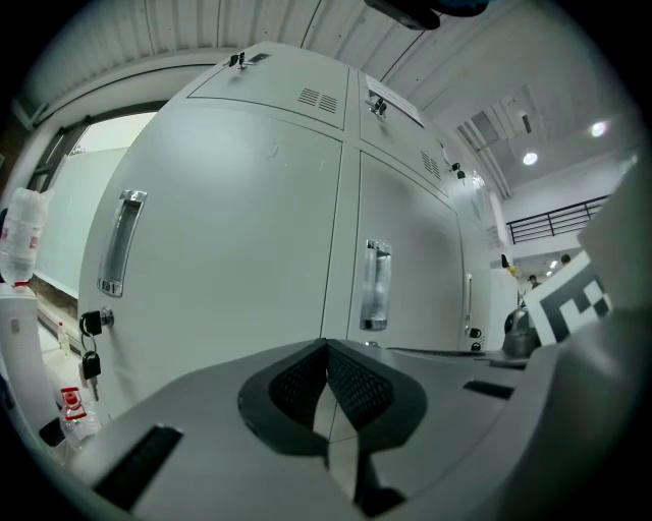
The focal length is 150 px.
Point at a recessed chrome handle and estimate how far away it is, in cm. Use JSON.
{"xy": [376, 285], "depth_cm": 18.2}
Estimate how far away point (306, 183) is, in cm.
16.5
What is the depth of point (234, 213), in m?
0.133
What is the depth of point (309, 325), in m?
0.145
